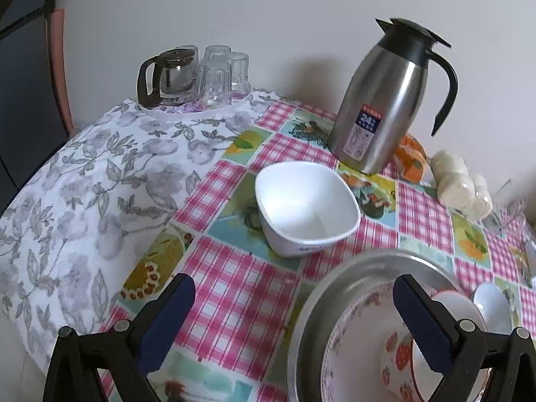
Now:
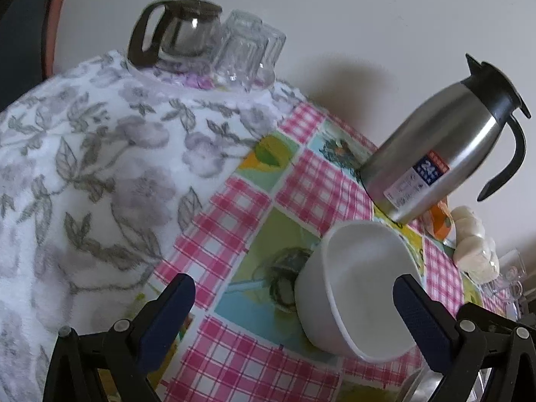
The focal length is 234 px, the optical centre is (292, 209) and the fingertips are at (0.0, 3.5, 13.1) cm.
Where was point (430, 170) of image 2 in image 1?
[368, 121]
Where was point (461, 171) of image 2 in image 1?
[401, 114]
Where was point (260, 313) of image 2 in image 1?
[237, 233]
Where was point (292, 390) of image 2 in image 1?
[258, 284]
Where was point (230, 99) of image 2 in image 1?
[217, 113]
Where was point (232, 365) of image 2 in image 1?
[216, 264]
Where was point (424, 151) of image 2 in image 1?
[360, 107]
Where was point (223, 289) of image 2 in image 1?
[213, 221]
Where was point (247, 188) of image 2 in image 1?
[230, 164]
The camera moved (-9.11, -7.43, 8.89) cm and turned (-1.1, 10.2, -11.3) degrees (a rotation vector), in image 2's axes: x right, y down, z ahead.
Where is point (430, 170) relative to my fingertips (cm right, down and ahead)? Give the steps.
In image 1: (368, 121)
Lens distortion: too large to triangulate
Estimated depth ≈ 25.8 cm
Right of the camera ≈ 17.5 cm
Down from the camera ≈ -4.9 cm
Offset = (right, down, depth) − fingertips = (17.5, -4.9, 25.8) − (0.0, 3.5, 13.1) = (17.5, -8.4, 12.7) cm
If I closed now, would that point be between the fingertips? no
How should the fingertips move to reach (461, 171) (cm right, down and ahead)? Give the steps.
In image 1: (401, 114)
Lens distortion: too large to triangulate
Estimated depth ≈ 24.8 cm
Right of the camera ≈ 22.2 cm
Down from the camera ≈ -4.9 cm
Offset = (right, down, depth) − fingertips = (22.2, -4.9, 24.8) − (0.0, 3.5, 13.1) = (22.2, -8.4, 11.7) cm
If I closed now, would that point be between the fingertips? no
